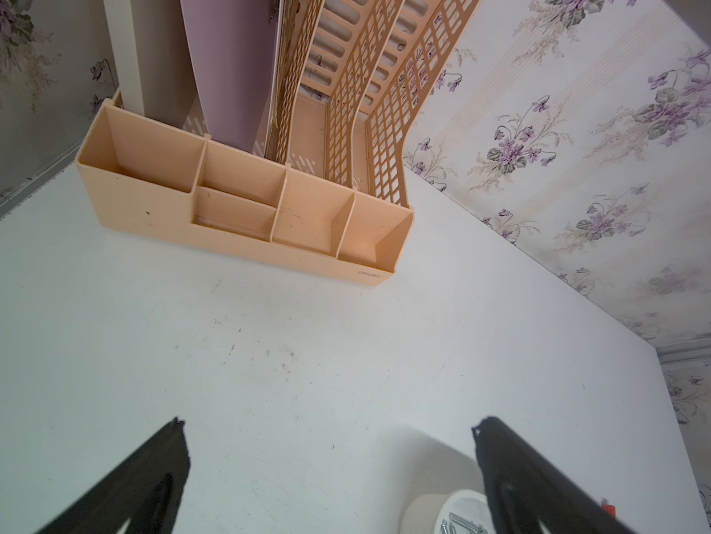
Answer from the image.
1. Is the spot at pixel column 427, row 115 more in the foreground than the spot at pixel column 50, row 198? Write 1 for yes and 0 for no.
0
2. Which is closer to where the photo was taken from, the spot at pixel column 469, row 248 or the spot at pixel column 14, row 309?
It looks like the spot at pixel column 14, row 309 is nearer.
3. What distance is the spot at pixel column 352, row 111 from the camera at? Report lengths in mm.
405 mm or so.
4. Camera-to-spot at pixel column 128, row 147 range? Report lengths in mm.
Roughly 278 mm from the viewpoint.
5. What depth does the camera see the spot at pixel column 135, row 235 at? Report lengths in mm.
That's 303 mm.
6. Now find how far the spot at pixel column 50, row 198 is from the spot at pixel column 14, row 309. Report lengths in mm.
The distance is about 110 mm.
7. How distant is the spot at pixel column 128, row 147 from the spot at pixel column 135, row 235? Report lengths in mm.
Around 83 mm, point to point.
